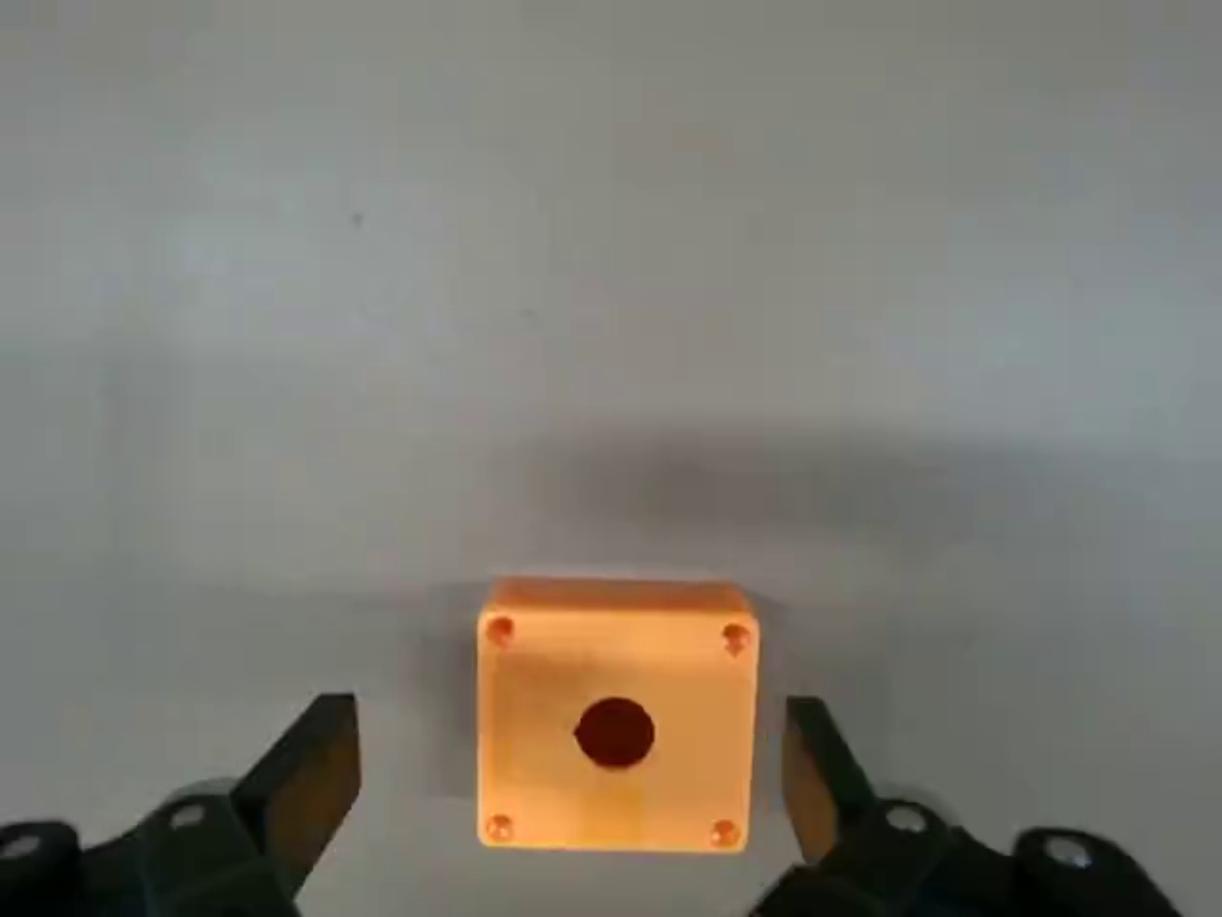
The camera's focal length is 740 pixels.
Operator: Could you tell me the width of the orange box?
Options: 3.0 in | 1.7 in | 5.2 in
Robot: 3.0 in
